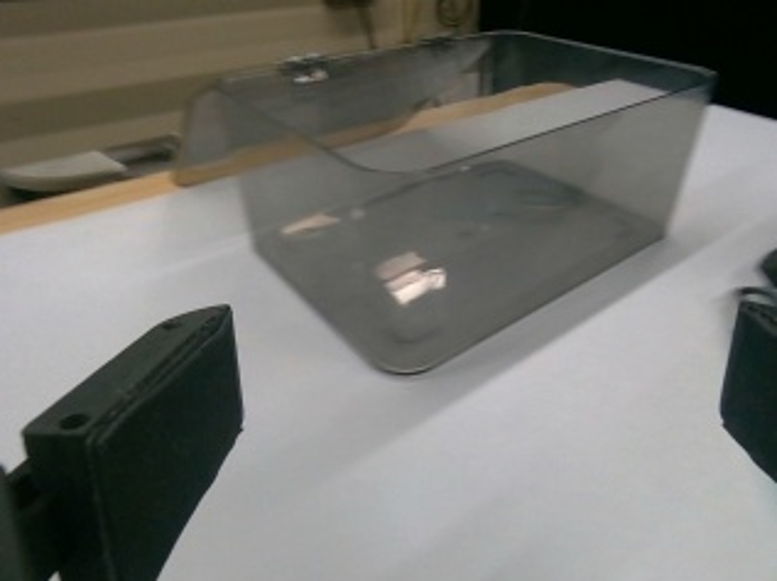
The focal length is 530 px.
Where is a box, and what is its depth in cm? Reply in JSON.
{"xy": [457, 165], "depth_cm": 18.5}
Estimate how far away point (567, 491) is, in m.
0.19
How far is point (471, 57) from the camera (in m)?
0.38
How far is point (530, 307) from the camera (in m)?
0.27
